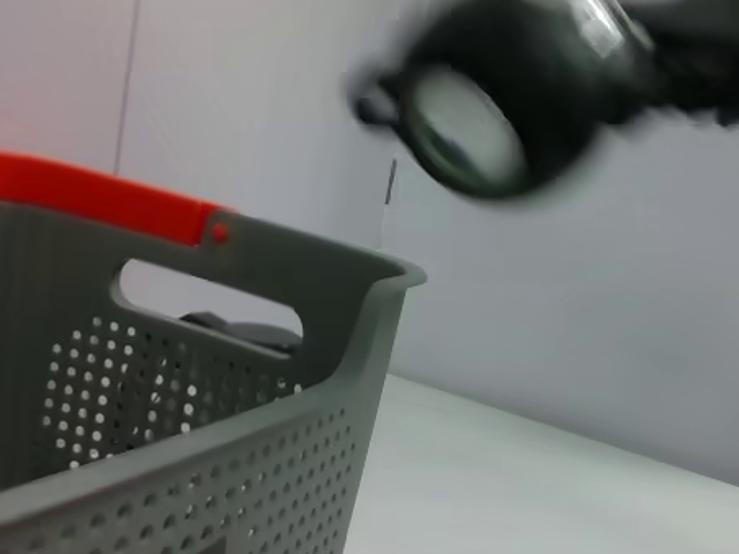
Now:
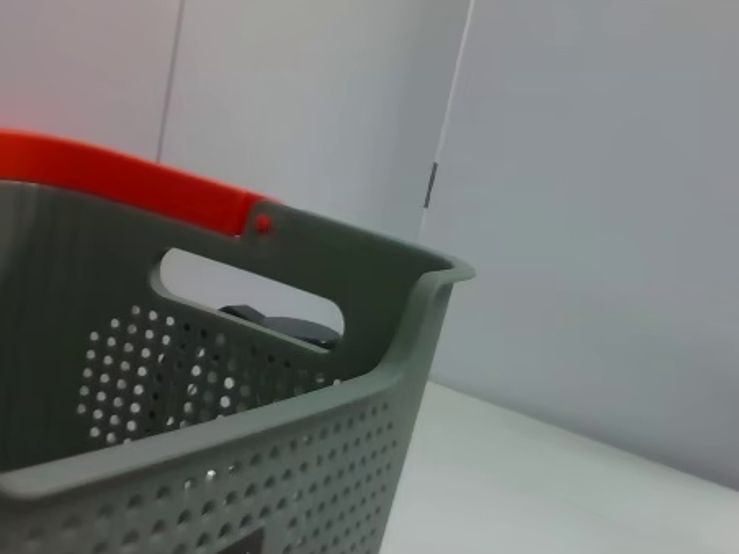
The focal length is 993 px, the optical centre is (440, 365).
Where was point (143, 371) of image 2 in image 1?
[106, 382]
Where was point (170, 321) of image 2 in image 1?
[132, 331]
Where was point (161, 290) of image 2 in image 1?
[121, 300]
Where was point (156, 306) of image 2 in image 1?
[116, 317]
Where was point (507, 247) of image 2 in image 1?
[467, 242]
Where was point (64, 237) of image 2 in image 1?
[23, 251]
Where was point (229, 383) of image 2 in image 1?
[192, 390]
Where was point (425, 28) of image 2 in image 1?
[379, 28]
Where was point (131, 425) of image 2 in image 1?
[96, 435]
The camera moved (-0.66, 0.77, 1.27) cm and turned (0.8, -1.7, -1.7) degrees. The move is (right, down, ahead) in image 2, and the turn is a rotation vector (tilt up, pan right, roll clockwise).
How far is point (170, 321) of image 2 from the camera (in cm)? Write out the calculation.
Match in image 1: (132, 331)
Lens distortion: small
Corrected for the turn = (132, 331) rotated by (-0.8, 1.7, 1.7) degrees = (165, 337)
Shift in y = 337 − 321 = 16 px
Pixels from centre = 337 − 365 = -28 px
Depth = (focal length × move down − pixels from centre × move ahead) ÷ shift = (993 × 0.77 − (-28) × 1.27) ÷ 16 = (764.61 − (-35.56)) ÷ 16 = 800.17 ÷ 16 = 50.0 cm
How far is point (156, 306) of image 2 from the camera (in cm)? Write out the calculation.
Match in image 1: (116, 317)
Lens distortion: small
Corrected for the turn = (116, 317) rotated by (-0.8, 1.7, 1.7) degrees = (150, 322)
Shift in y = 322 − 306 = 16 px
Pixels from centre = 322 − 365 = -43 px
Depth = (focal length × move down − pixels from centre × move ahead) ÷ shift = (993 × 0.77 − (-43) × 1.27) ÷ 16 = (764.61 − (-54.61)) ÷ 16 = 819.22 ÷ 16 = 51.2 cm
